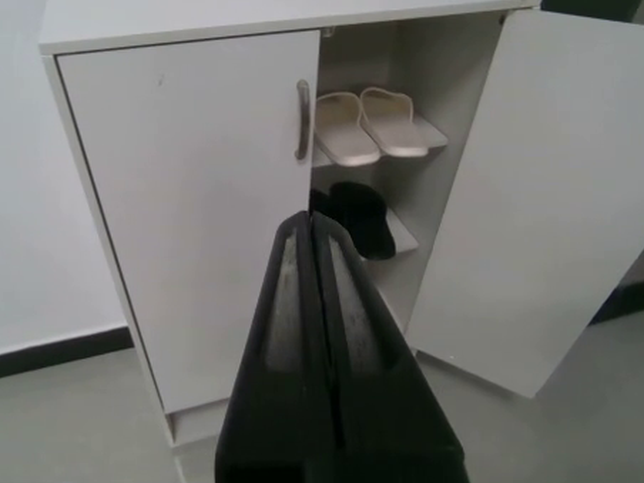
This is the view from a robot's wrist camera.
How far does point (549, 221) lie from the point of view of this shot (centimetres)?
Approximately 57.8 cm.
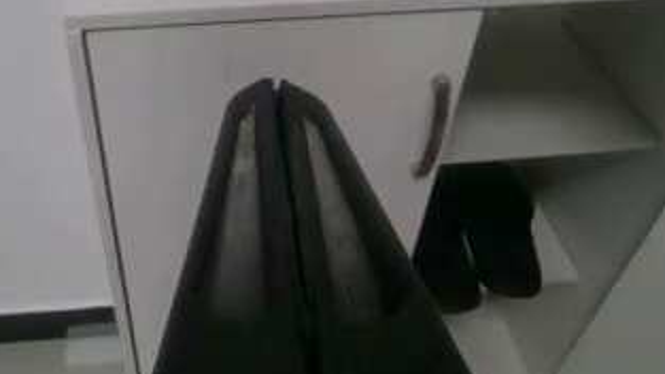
How far does point (525, 190) lie from the point of view of this shot (centimetres)?
Approximately 76.0 cm.
